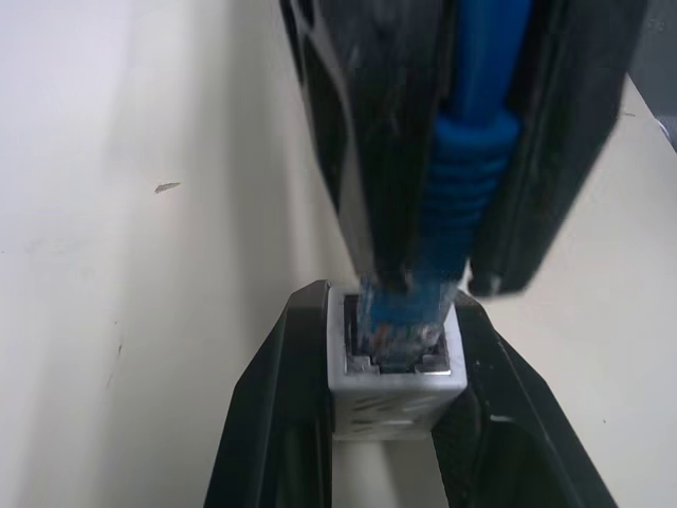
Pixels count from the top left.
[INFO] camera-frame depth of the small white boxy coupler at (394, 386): 6.3 centimetres
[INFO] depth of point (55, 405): 9.2 centimetres
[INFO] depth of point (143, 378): 9.6 centimetres
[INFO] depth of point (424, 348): 6.4 centimetres
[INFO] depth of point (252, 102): 14.3 centimetres
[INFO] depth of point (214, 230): 11.7 centimetres
